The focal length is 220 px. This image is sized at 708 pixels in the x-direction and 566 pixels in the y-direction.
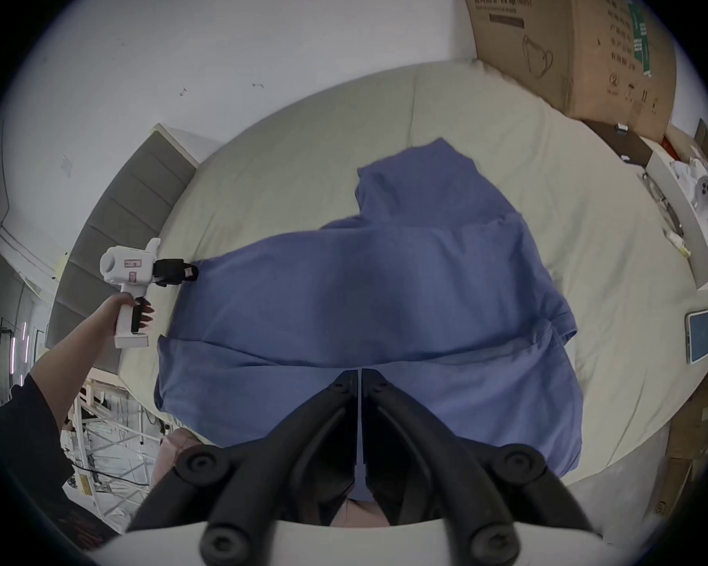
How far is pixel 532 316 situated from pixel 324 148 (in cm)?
47.6

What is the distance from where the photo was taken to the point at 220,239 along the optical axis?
1.401 ft

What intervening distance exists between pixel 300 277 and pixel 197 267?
0.299m

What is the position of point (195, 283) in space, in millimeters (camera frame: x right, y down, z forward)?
(-338, 2, 399)

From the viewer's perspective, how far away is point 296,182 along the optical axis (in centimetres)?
40.1

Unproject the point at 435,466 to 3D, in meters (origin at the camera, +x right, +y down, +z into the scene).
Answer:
(0.021, 0.049, 0.043)

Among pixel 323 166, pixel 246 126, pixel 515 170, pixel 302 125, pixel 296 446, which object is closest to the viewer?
pixel 296 446

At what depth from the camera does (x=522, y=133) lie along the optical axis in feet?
0.871

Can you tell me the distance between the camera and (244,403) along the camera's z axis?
22.8 centimetres

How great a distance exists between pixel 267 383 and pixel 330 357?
0.277 feet

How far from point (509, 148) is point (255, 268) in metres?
0.460

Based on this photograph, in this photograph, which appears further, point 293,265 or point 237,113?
point 237,113

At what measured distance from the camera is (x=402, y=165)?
0.309 meters

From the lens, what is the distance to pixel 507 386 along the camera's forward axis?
0.156m

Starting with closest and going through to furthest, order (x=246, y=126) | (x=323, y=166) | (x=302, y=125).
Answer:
(x=323, y=166) < (x=302, y=125) < (x=246, y=126)

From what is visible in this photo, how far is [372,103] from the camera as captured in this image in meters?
0.468

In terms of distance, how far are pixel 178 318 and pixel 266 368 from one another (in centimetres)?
31.8

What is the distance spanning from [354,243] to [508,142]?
0.322 meters

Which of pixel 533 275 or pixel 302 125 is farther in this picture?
pixel 302 125

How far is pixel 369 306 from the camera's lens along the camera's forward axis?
0.785ft

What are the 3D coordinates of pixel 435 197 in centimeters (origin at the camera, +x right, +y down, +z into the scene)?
(10.7, -11.3, 26.7)

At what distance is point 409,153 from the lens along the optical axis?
31.8 centimetres

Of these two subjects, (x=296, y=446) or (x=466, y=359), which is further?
(x=466, y=359)
